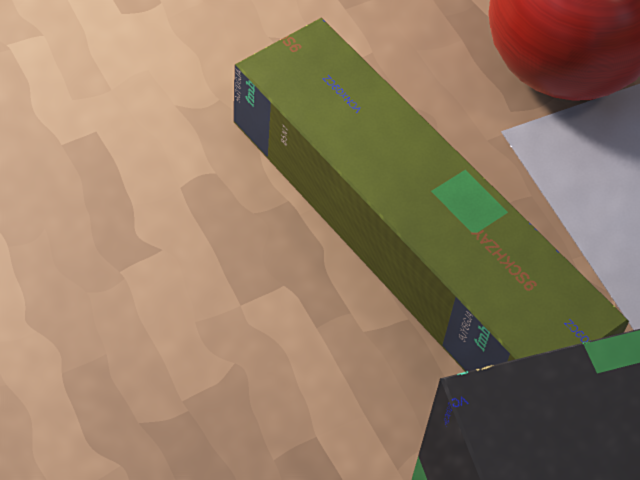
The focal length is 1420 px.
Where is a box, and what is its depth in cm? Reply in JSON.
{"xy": [413, 205], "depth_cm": 53.0}
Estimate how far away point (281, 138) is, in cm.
56.3
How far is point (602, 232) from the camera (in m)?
0.575
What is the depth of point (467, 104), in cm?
60.9
